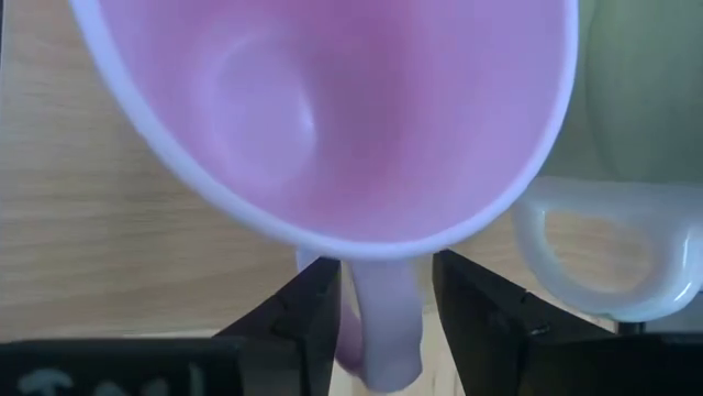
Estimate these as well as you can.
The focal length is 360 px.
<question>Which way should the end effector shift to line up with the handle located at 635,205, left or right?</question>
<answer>Right.</answer>
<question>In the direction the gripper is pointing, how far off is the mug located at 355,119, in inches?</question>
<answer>Around 1.5 inches.</answer>
